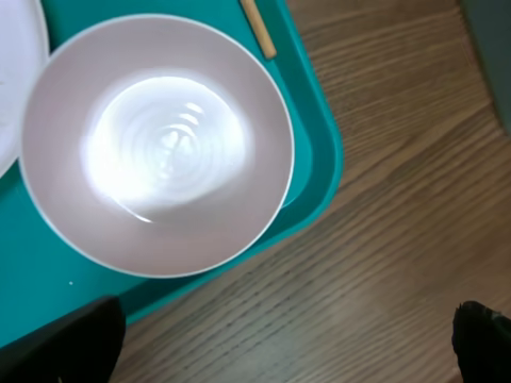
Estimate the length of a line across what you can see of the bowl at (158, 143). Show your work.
Real span ≈ 11.7 cm
Opposite edges: (21, 146), (293, 146)
Span in the image = 293 - 21 = 272 px
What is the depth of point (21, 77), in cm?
17.5
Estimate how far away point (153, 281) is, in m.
0.202
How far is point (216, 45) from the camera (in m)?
0.165
